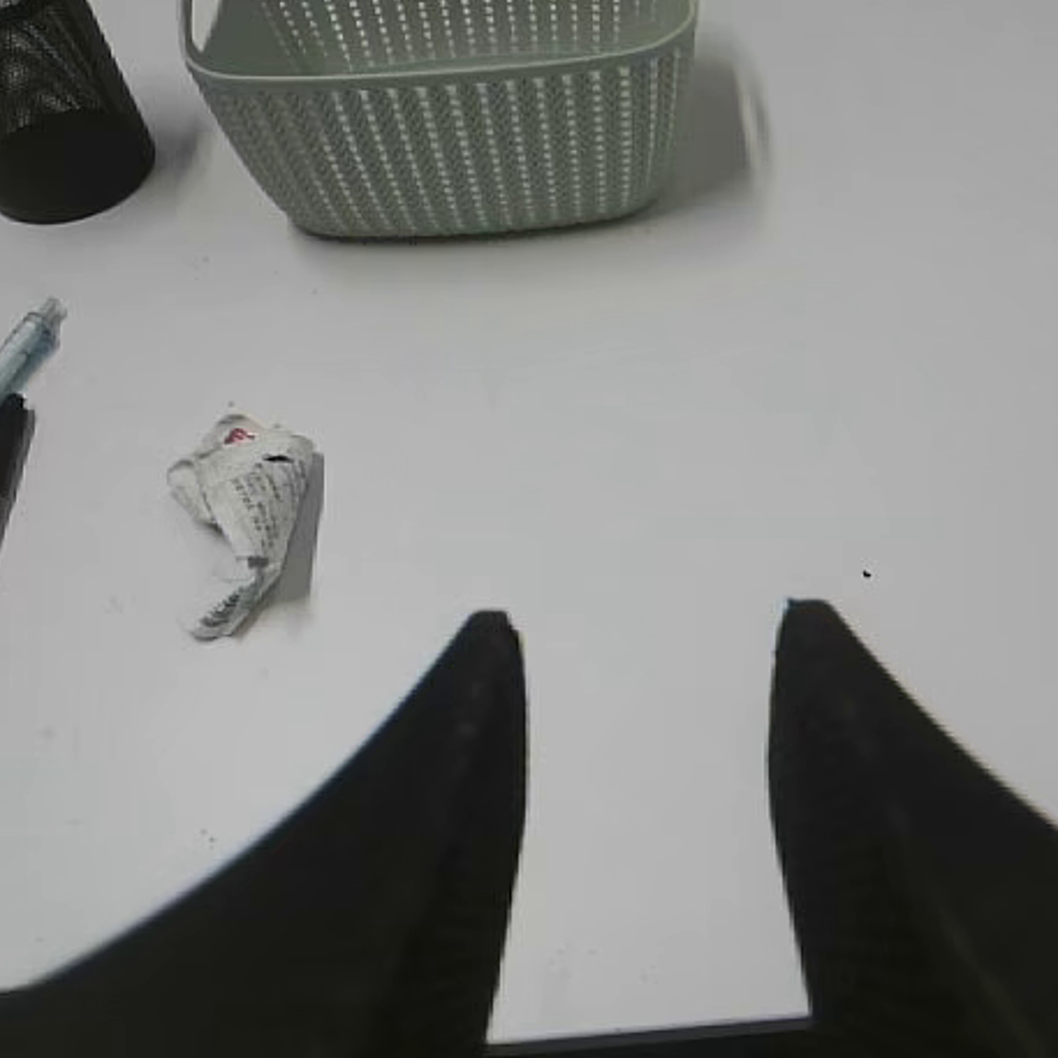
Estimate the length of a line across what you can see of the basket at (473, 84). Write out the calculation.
True size ≈ 18.3 cm
Edges: (202, 93), (681, 93)
Size in the image = 681 - 202 = 479 px
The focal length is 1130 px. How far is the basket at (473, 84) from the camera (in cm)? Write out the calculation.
Depth = focal length * true size / size in the image = 1130 * 18.3 / 479 = 43.2 cm
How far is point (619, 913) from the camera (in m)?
0.318
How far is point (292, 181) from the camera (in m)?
0.466
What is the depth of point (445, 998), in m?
0.080
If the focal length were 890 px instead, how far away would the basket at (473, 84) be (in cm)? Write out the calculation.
Depth = focal length * true size / size in the image = 890 * 18.3 / 479 = 34.0 cm
